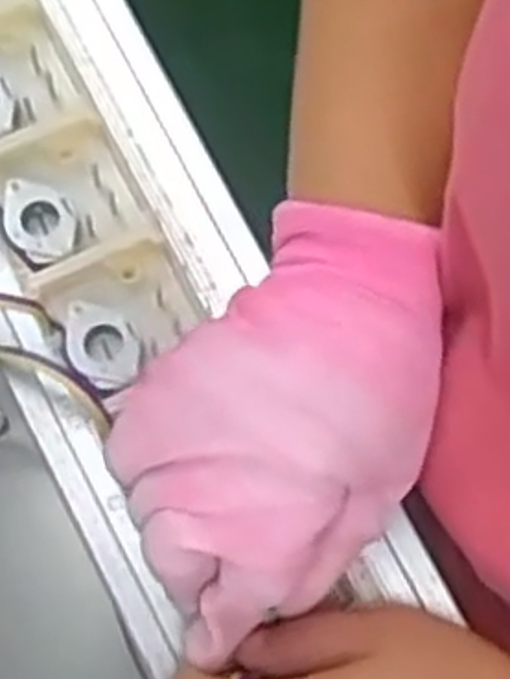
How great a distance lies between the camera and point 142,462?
1.066ft

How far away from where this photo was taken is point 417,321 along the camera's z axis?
0.332 m

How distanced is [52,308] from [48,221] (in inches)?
1.20

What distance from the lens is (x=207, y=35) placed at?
1.519 m

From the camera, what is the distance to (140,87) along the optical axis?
420 mm

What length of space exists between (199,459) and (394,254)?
85 mm

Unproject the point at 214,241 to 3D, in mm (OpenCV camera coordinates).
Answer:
(-14, -35, 404)

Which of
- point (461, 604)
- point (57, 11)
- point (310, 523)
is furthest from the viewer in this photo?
point (57, 11)

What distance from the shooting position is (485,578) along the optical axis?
364mm

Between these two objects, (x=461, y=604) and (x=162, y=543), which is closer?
(x=162, y=543)

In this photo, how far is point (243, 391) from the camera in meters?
0.311

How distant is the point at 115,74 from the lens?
420 millimetres

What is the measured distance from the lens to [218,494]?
0.305 m

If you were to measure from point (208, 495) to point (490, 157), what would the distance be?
117mm

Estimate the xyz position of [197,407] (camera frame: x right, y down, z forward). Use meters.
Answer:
(-0.016, 0.019, 0.315)

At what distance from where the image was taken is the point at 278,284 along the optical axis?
0.340 meters

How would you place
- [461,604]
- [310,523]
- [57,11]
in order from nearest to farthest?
[310,523] < [461,604] < [57,11]

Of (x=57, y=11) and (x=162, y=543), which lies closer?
(x=162, y=543)

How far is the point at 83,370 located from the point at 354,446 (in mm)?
111

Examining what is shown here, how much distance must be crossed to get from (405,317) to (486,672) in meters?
0.105

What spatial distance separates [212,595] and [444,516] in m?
0.090

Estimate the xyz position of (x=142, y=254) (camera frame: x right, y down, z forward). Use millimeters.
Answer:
(-40, -30, 400)
